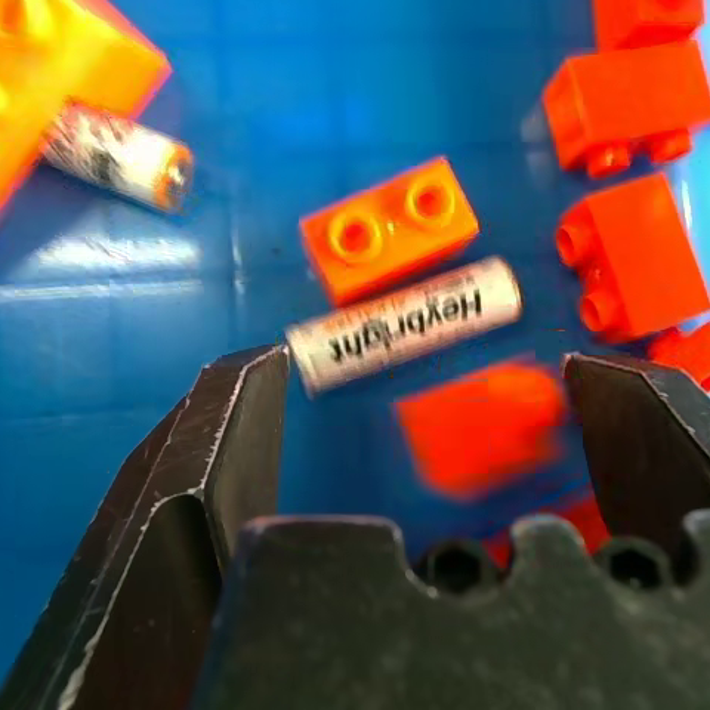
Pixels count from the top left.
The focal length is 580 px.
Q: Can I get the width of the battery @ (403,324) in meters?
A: 0.014 meters
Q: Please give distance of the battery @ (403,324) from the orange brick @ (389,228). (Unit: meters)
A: 0.018 meters
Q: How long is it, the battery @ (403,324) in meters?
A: 0.047 meters
